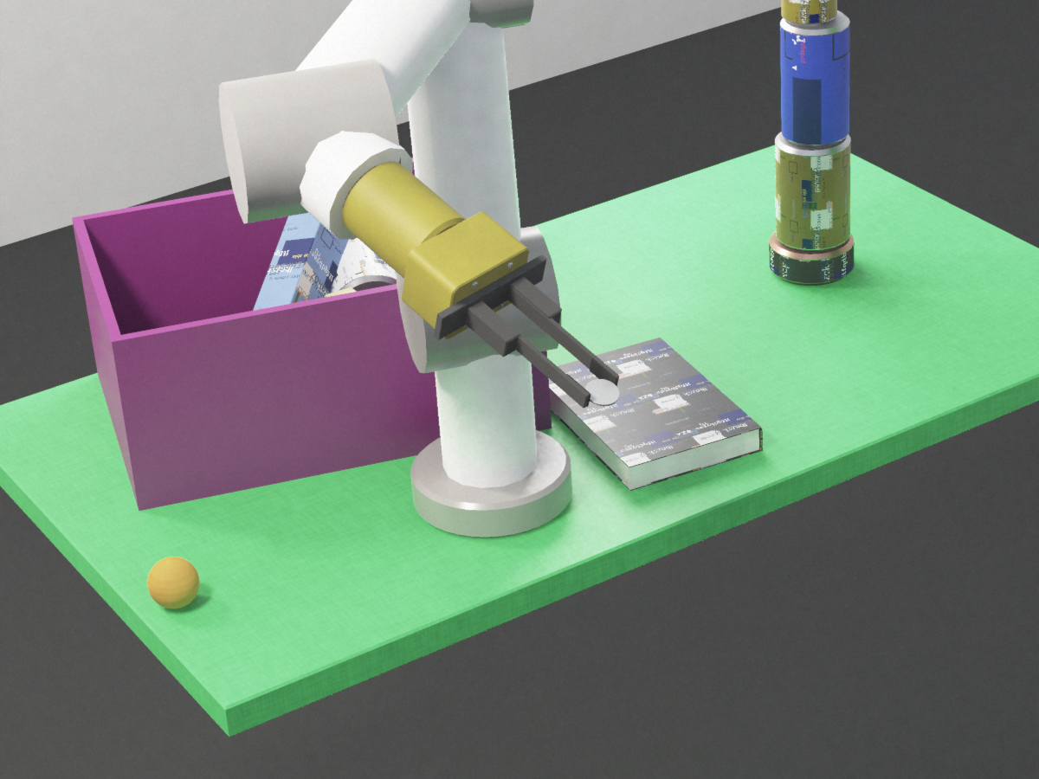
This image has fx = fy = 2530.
Measured from the camera, the point at 665,22 is 5.35m away.
The distance from the camera to the can seen at 812,195 is 2.47m.
Of the two, the coin seen at 603,392 and the ball seen at 173,582, the farther is the ball.
Between the point at 749,140 and the point at 842,421, the one closer to the camera is the point at 842,421.
